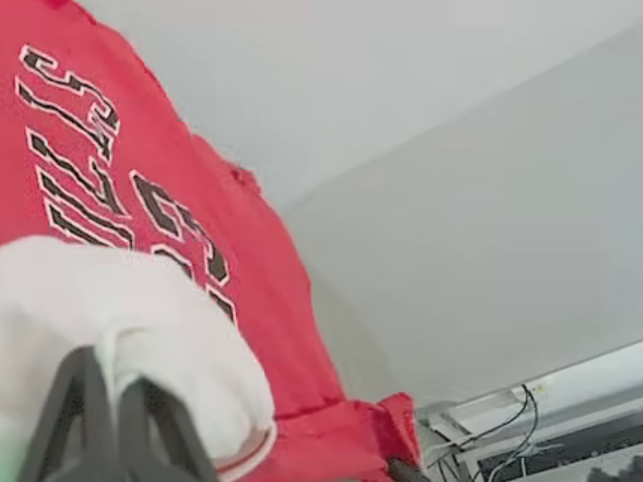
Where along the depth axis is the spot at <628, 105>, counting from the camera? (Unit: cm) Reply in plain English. In camera coordinates, the spot at <628, 105> has a depth of 83.7 cm.
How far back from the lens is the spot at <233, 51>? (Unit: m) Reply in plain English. The camera sees the spot at <233, 51> at a depth of 0.647 m.
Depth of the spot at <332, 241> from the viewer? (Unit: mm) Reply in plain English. Along the camera's viewing axis, the spot at <332, 241> is 910 mm out.
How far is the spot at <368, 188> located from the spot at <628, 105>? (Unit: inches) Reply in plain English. A string stretched from the spot at <368, 188> to the spot at <628, 105> would measure 10.2 in.
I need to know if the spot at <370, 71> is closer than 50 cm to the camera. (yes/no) no
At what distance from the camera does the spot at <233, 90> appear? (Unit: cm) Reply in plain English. From the lens, the spot at <233, 90> is about 68.2 cm away.
